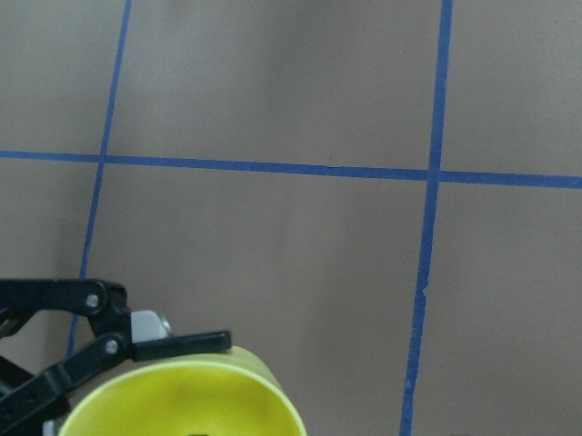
Operator: Give me the depth of the spot at (442, 386). Report lengths in mm. A rough figure will do. Digits only.
Robot: 357
Operator: Camera-to-spot at (106, 415) range in mm? A rough figure will do. Digits only.
Robot: 173
Operator: does the spot at (538, 309) sit further than 170 mm away from the lens
Reply YES or NO.
Robot: YES
